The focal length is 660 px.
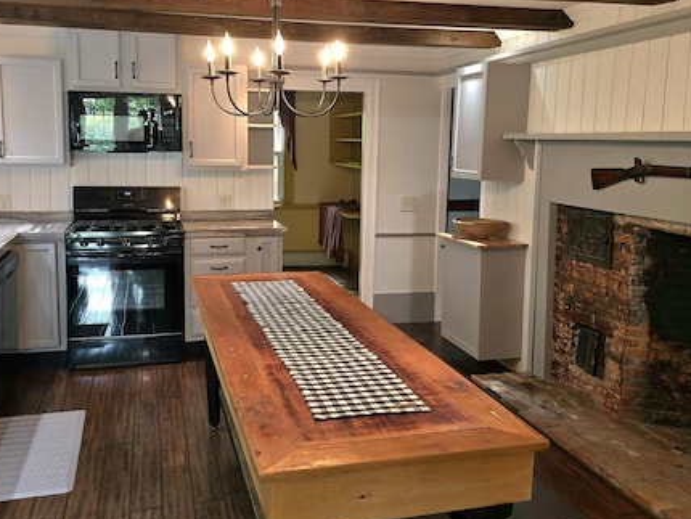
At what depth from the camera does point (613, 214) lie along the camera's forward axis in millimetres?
3778

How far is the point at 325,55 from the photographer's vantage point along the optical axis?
8.41ft

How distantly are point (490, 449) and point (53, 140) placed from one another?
3.98m

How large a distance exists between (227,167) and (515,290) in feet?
7.56

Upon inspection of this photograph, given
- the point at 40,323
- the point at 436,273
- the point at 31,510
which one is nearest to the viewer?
the point at 31,510

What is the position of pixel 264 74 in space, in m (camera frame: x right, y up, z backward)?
(-0.65, 1.47, -5.13)

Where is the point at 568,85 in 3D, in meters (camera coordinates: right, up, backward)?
(1.40, 1.10, -4.09)

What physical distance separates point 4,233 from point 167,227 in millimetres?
1058

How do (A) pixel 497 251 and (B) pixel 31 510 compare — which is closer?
(B) pixel 31 510

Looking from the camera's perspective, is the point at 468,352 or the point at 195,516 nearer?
the point at 195,516

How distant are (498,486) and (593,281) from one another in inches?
101

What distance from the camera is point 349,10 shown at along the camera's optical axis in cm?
377

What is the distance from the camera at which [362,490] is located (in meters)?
1.62

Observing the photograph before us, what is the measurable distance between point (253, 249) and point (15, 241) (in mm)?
1573

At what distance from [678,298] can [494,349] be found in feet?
4.31

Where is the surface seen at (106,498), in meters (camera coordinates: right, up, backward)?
(-1.06, -1.06, -2.97)

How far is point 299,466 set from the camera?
1.53 meters

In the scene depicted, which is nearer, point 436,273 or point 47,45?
point 47,45

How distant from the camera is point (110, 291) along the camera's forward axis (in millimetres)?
4443

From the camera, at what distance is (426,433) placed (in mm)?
1721

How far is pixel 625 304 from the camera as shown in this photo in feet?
12.1

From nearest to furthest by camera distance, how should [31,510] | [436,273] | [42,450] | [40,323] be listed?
[31,510], [42,450], [40,323], [436,273]

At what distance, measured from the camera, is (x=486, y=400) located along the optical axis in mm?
1962
